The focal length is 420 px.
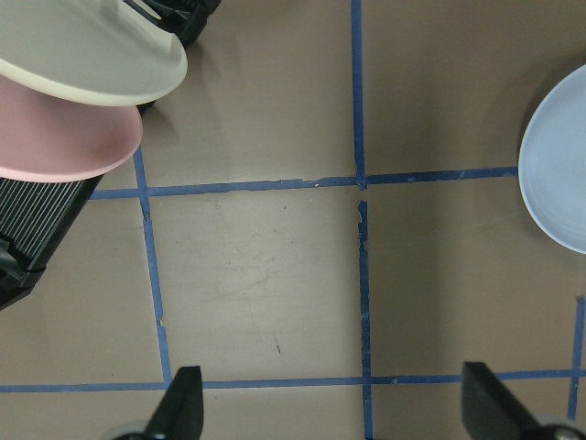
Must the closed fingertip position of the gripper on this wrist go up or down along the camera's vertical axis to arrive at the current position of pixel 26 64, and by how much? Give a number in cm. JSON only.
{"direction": "up", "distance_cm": 16.2}

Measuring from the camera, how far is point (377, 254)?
0.472m

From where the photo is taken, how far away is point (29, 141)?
0.343 metres

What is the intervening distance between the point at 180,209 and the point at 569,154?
1.362 ft

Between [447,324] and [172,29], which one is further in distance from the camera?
[447,324]

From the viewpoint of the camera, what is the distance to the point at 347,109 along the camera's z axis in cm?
44.1

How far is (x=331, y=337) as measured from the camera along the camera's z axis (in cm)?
49.7

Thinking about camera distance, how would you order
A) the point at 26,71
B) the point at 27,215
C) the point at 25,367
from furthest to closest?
the point at 25,367 > the point at 27,215 > the point at 26,71

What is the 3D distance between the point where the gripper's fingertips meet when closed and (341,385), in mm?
378

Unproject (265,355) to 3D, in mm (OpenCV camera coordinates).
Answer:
(-35, 159, 506)

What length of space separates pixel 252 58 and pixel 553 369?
1.591 ft

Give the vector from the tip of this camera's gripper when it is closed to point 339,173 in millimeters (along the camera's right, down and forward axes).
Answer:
(35, -109, 296)

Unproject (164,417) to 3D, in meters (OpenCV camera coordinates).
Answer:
(-0.035, 0.053, 0.114)

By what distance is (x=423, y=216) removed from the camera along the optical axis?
461 mm

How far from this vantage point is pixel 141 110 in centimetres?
44.7

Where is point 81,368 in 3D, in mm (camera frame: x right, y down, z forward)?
(-265, 181, 523)

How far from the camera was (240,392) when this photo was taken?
0.518 m

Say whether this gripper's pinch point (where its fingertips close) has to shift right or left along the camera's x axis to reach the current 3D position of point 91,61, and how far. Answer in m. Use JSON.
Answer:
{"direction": "left", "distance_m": 0.176}

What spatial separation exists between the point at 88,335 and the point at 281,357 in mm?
236

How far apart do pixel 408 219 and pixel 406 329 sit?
130 millimetres

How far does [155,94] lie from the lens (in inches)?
13.69

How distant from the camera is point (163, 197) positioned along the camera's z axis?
47.3cm

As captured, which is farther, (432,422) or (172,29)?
(432,422)

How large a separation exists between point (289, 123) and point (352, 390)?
32.0cm

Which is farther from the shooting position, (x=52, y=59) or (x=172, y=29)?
(x=172, y=29)

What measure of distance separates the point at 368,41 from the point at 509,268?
0.286 metres

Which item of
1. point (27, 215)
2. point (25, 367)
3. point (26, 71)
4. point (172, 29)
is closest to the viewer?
point (26, 71)
